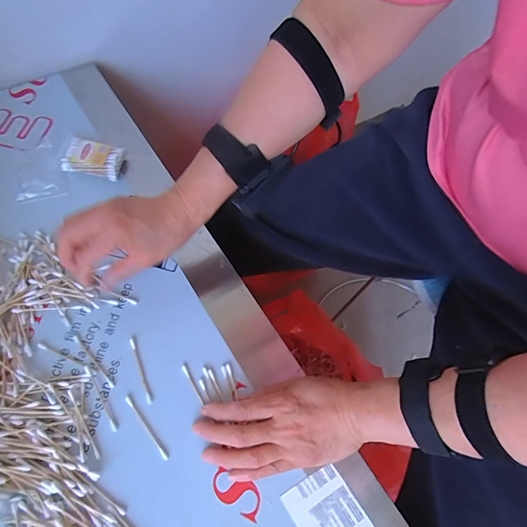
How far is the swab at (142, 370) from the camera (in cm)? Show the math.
Opposite edges: (131, 336), (151, 403)
Physical size ≈ 7.3 cm
Size in pixels = sqrt((151 - 131)^2 + (403 - 336)^2) = 70 px
Focal length ≈ 370 px
Distance = focal length * physical size / size in pixels = 370 * 7.3 / 70 = 38.6 cm
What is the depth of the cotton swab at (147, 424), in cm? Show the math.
Opposite edges: (126, 395), (168, 459)
Physical size ≈ 7.6 cm
Size in pixels = sqrt((168 - 126)^2 + (459 - 395)^2) = 77 px
Distance = focal length * physical size / size in pixels = 370 * 7.6 / 77 = 36.5 cm
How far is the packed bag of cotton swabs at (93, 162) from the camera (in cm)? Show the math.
Opposite edges: (64, 153), (124, 166)
Physical size ≈ 8.3 cm
Size in pixels = sqrt((124 - 64)^2 + (166 - 153)^2) = 61 px
Distance = focal length * physical size / size in pixels = 370 * 8.3 / 61 = 50.3 cm
